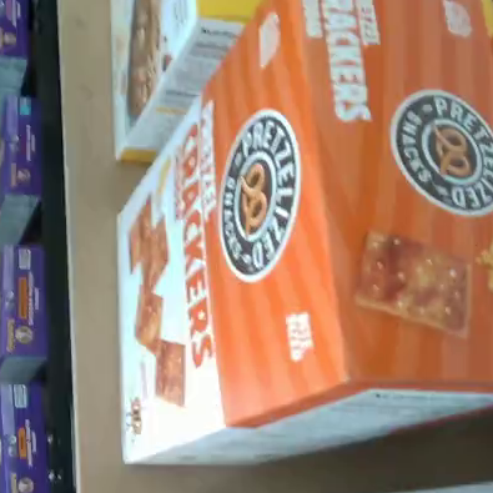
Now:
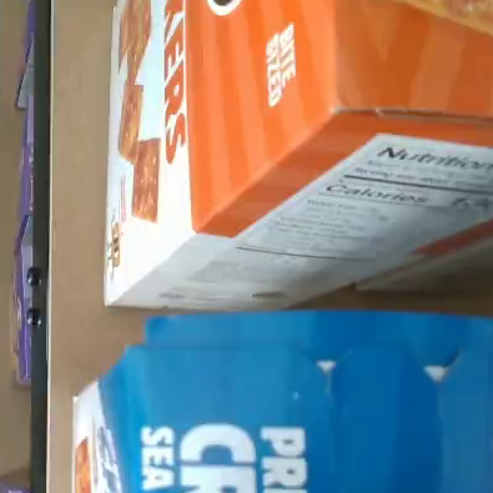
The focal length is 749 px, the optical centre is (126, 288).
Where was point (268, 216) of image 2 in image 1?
[286, 420]
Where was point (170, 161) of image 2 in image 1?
[197, 366]
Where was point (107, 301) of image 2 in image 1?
[127, 459]
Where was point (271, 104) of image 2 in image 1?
[293, 358]
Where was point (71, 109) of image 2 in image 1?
[88, 298]
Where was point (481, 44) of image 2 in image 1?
[429, 334]
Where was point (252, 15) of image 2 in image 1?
[272, 293]
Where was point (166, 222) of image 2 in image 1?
[194, 409]
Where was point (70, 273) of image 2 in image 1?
[95, 438]
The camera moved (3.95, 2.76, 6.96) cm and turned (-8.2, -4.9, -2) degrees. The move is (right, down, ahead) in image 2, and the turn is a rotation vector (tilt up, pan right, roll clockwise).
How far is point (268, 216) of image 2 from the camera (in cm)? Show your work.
Match in image 1: (286, 420)
Lens distortion: small
Without the rotation = (286, 420) rotated by (8.2, 4.9, 2) degrees = (349, 320)
Shift in y = 320 − 216 = 104 px
Pixels from centre = 320 − 288 = 32 px
Depth = (focal length × move down − pixels from centre × move ahead) ÷ shift = (749 × 2.76 − 32 × 6.96) ÷ 104 = (2067.24 − 222.72) ÷ 104 = 1844.52 ÷ 104 = 17.7 cm
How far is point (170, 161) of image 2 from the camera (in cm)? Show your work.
Match in image 1: (197, 366)
Lens distortion: small
Without the rotation = (197, 366) rotated by (8.2, 4.9, 2) degrees = (261, 262)
Shift in y = 262 − 161 = 101 px
Pixels from centre = 262 − 288 = -26 px
Depth = (focal length × move down − pixels from centre × move ahead) ÷ shift = (749 × 2.76 − (-26) × 6.96) ÷ 101 = (2067.24 − (-180.96)) ÷ 101 = 2248.2 ÷ 101 = 22.3 cm
